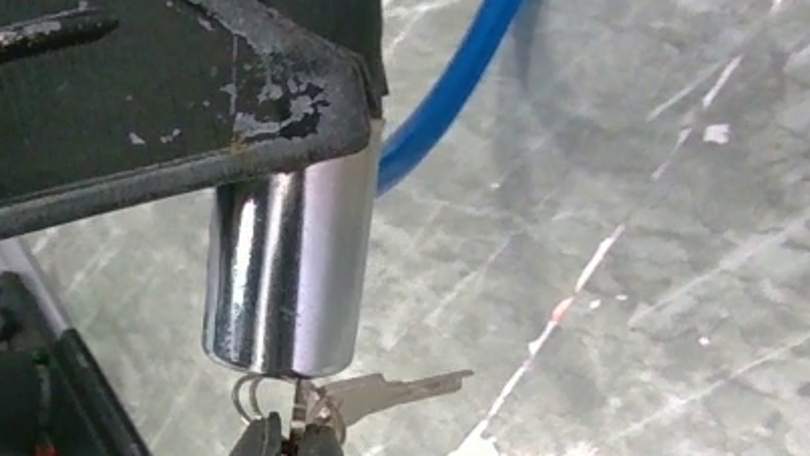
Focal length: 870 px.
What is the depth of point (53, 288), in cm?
52.9
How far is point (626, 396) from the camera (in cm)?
26.3
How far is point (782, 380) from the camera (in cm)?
23.2
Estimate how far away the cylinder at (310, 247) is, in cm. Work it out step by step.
Real span ≈ 2.3 cm
Endpoints: (211, 235), (365, 255)
Span in the image = √((365 − 211)² + (255 − 235)²) = 155 px
Distance from the camera = focal length × real span ÷ span in the image = 870 × 2.3 ÷ 155 = 12.9 cm
